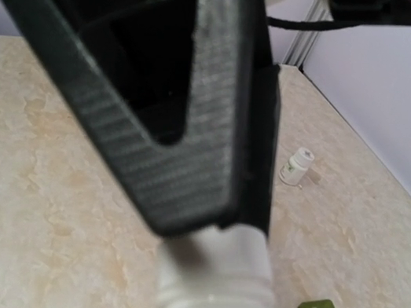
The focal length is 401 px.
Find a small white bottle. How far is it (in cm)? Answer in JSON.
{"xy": [295, 166], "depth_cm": 53.5}
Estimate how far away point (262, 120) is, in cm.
13.5
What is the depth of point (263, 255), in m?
0.093
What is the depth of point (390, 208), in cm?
60.0
